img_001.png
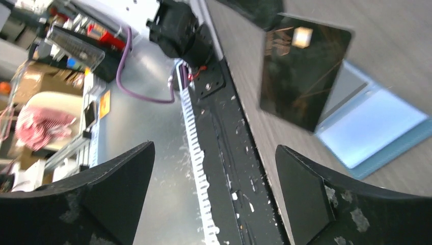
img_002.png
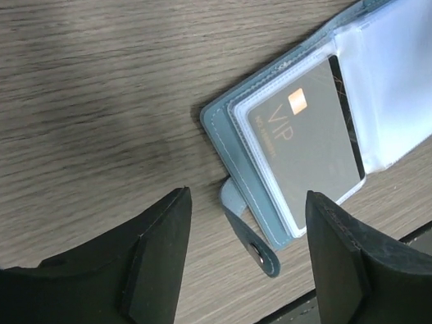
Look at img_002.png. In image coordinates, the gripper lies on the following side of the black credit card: left.
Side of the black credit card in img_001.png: right.
